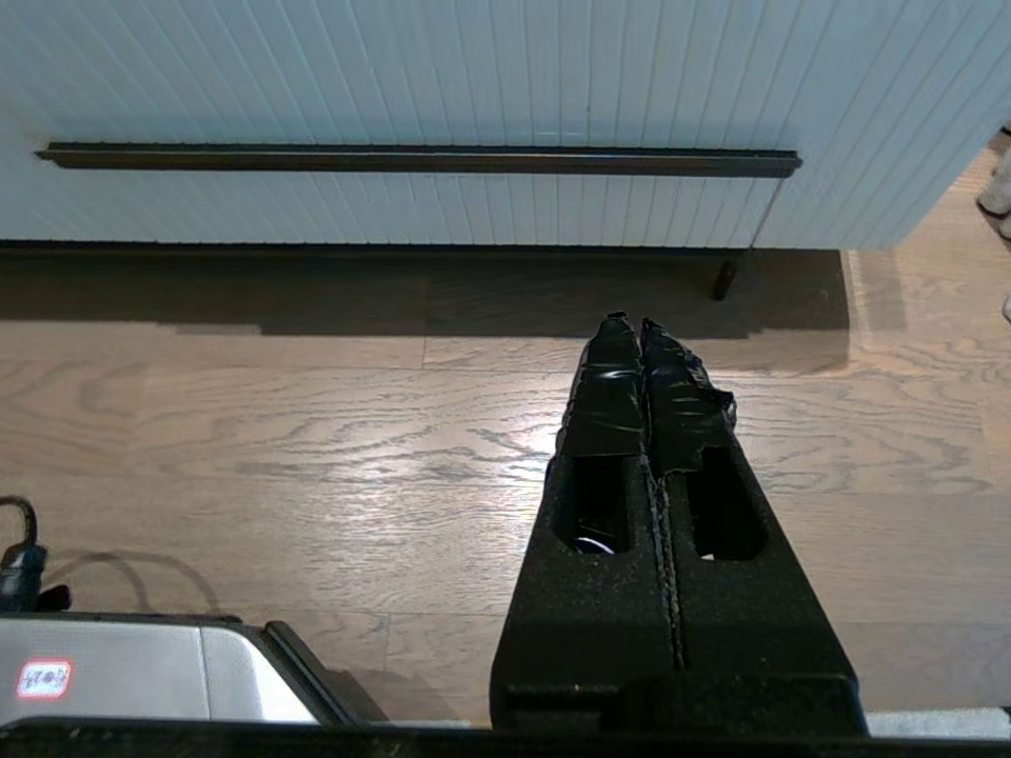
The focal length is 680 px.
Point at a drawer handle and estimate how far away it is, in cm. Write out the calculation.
Location: (418, 159)
Opposite edges: (36, 154), (801, 164)
Apparent size = √((801 − 36)² + (164 − 154)²) = 765 px
Physical size ≈ 60.3 cm
Depth = focal length × physical size ÷ apparent size = 680 × 60.3 ÷ 765 = 53.6 cm
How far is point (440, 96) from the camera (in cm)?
48.6
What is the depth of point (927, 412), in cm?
74.4
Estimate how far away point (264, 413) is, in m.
0.74
